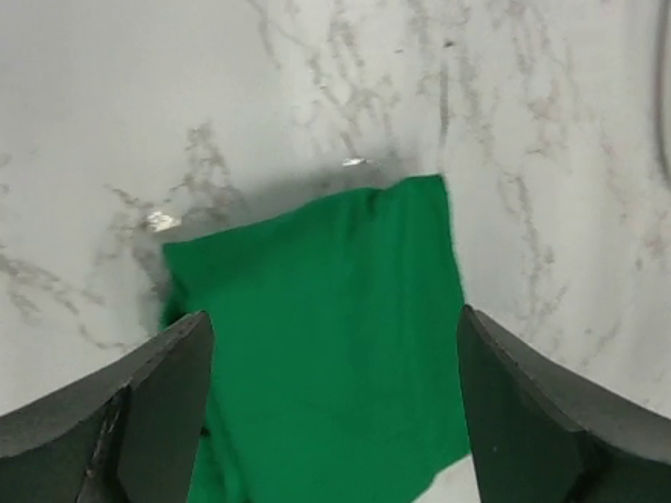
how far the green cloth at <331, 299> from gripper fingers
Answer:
Close to 6 inches.
